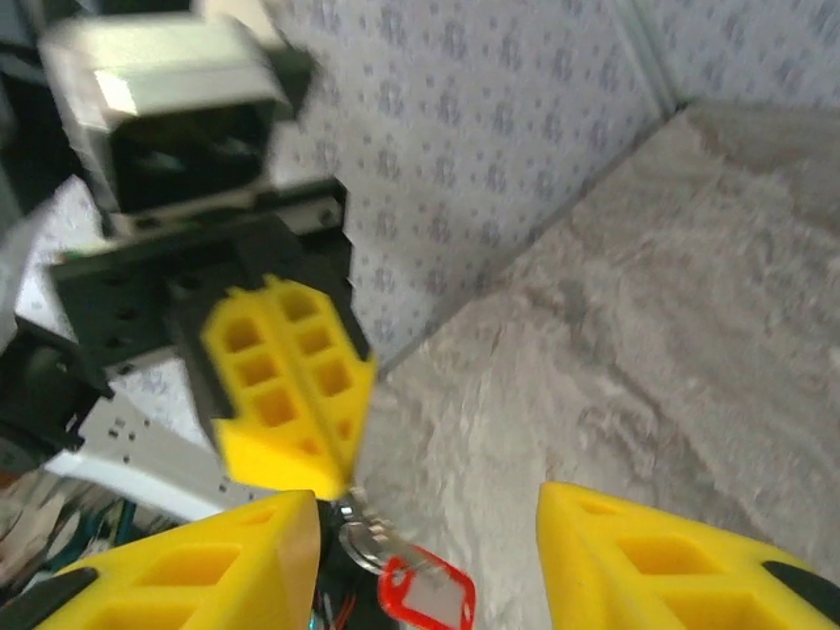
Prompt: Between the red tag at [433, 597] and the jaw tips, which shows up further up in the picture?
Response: In the picture, the jaw tips appear further up.

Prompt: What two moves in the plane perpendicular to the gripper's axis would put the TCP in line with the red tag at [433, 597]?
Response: Go 0.3 cm to the right and 7.8 cm down.

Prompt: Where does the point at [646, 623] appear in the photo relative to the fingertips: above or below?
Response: In the photo, the point at [646, 623] is below the fingertips.

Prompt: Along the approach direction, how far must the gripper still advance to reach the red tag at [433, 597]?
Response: Close to 3.9 cm.

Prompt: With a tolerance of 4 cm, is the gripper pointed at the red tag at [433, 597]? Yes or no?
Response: no

